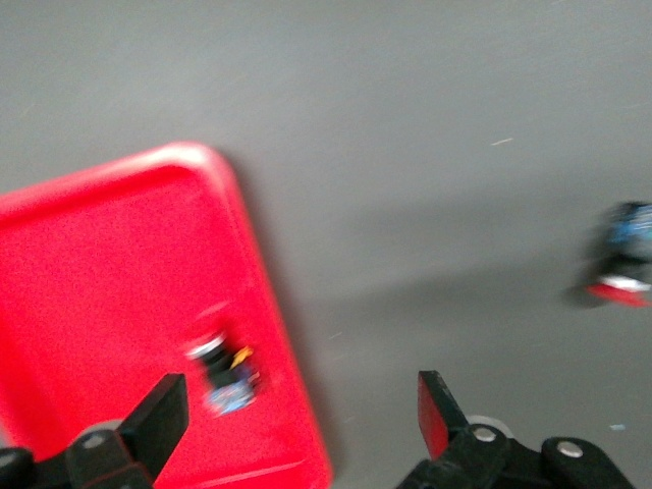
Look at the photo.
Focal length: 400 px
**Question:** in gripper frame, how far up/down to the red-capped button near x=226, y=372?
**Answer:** 6.0 cm down

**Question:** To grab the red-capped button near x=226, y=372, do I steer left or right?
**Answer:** Left

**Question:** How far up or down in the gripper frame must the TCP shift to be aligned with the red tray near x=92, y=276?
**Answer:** 2.3 cm up

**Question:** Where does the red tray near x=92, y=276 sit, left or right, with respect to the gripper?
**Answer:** Left

